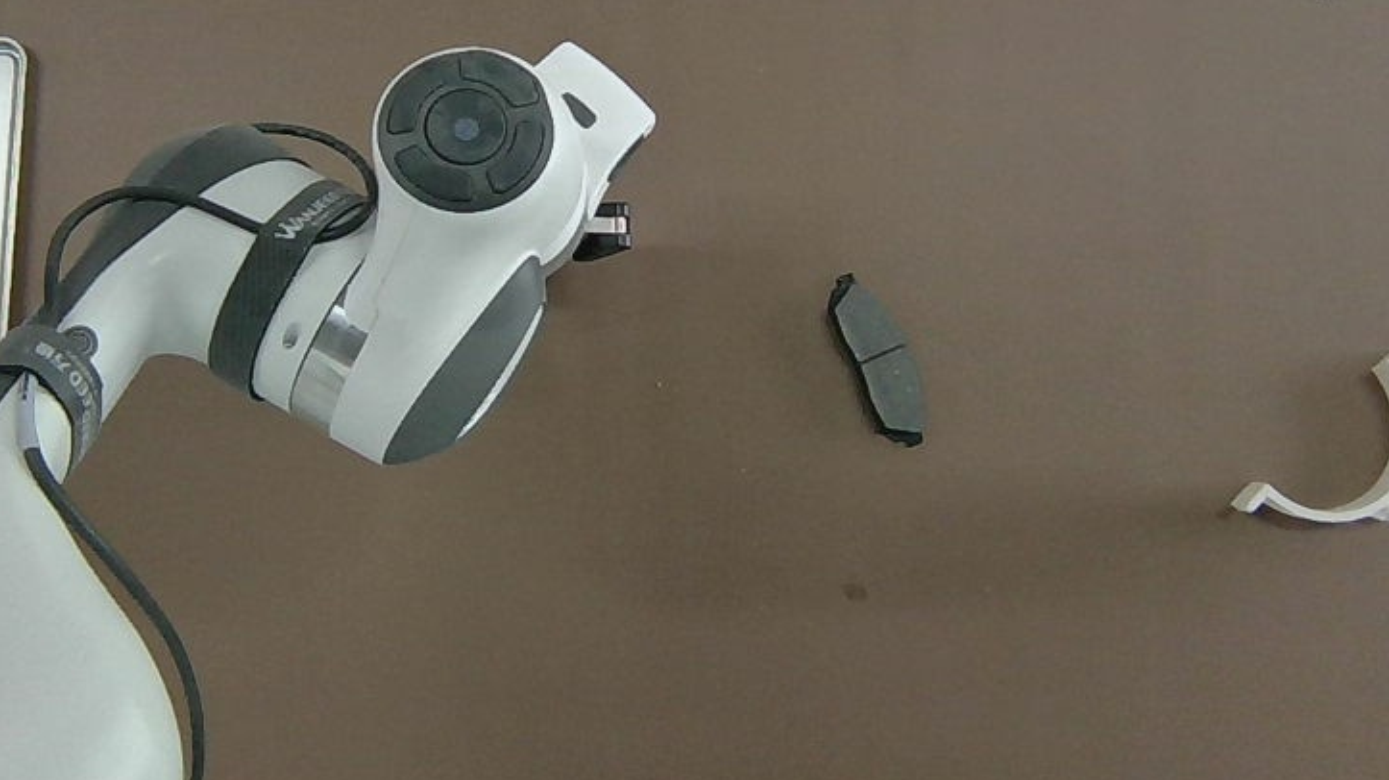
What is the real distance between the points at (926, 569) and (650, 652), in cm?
18.7
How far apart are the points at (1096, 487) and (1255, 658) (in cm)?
14.7
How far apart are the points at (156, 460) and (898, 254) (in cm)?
50.6
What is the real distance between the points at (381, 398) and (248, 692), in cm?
39.7
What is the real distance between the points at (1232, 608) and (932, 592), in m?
0.195
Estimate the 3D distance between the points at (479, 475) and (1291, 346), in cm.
54.4
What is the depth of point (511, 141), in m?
0.523
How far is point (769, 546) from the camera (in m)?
0.853
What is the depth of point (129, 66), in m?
0.889
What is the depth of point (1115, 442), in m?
0.861
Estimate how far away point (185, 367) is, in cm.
86.2
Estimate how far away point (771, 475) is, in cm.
85.8
